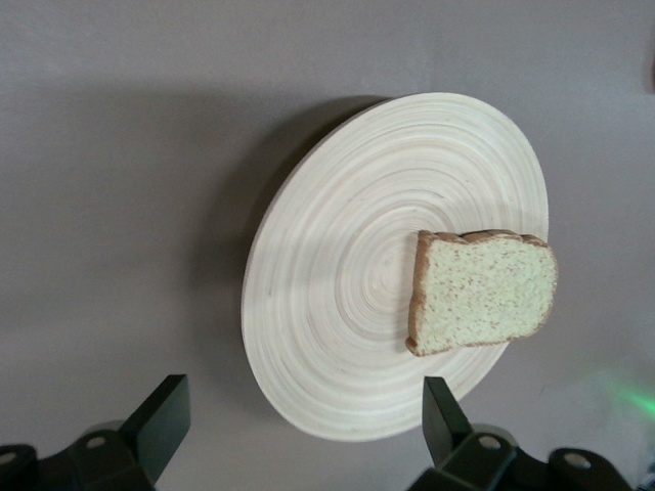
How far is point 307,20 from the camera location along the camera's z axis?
0.857 feet

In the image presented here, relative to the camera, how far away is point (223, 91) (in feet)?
0.82

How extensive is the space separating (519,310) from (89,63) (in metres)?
0.39

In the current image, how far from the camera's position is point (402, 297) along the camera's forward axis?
368 mm

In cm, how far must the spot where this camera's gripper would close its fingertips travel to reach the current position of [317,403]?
18.2

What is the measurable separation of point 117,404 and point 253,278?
14.0 cm

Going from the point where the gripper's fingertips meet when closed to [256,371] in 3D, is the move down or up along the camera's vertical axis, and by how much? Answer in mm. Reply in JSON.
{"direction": "down", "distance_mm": 24}

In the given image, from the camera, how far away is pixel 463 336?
1.242ft

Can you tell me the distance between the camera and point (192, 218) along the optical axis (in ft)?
0.88

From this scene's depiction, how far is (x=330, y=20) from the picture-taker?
0.27m

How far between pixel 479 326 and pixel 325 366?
15.6 cm

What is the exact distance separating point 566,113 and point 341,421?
15.14 inches

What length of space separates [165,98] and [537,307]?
14.53 inches

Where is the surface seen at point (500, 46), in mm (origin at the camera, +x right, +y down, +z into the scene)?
(149, -179, 345)

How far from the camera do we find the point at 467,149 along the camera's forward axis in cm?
32.5

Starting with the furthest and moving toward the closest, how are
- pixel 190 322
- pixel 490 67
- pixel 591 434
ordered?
pixel 591 434, pixel 490 67, pixel 190 322

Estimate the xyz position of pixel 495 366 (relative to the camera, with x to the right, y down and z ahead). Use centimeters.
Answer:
(21.0, 14.8, 50.1)

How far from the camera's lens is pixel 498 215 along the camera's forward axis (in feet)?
1.22

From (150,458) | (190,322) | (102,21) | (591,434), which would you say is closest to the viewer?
(150,458)

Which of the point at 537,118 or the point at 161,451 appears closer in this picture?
the point at 161,451

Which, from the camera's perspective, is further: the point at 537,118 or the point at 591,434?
the point at 591,434

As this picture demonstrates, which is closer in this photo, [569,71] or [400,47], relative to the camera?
[400,47]

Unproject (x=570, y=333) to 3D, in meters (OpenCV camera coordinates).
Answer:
(0.346, 0.121, 0.568)

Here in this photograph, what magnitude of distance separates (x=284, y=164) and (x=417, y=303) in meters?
0.17

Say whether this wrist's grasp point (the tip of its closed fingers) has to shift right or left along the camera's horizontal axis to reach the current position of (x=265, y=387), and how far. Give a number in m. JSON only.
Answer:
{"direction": "left", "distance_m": 0.037}

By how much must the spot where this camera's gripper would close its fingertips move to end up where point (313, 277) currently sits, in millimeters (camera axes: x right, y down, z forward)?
(-3, -41, 142)

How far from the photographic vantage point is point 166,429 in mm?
131
